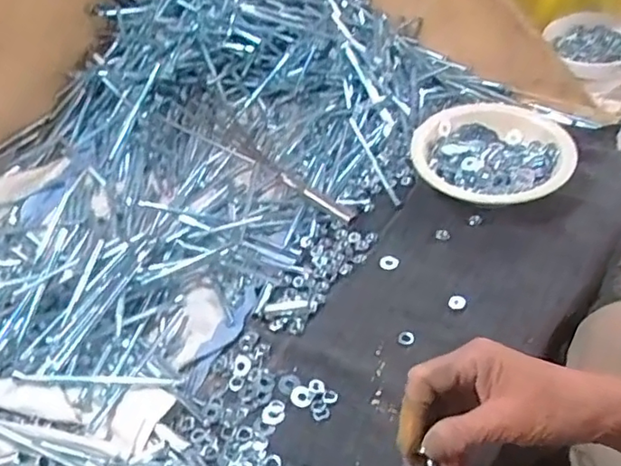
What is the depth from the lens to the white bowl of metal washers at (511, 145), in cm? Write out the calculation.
Edges: (409, 154), (577, 154)
Actual span parallel to the image plane ≈ 19.1 cm
Apparent span = 577 − 409 = 168 px
Focal length ≈ 590 px
Depth = focal length × actual span / apparent span = 590 × 19.1 / 168 = 67.1 cm
